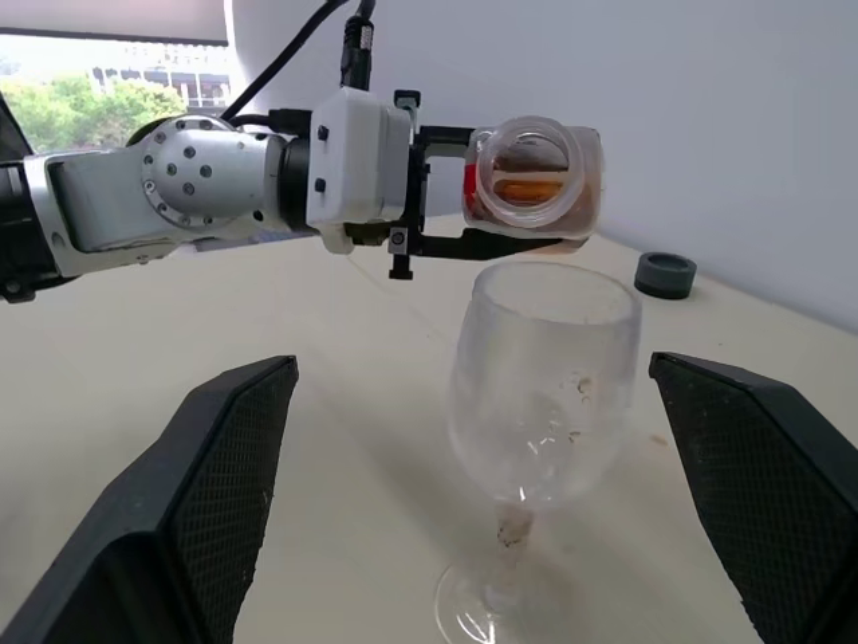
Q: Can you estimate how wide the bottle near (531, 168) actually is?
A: It measures about 0.052 meters.
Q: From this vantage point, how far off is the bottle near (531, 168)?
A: About 0.202 meters from the camera.
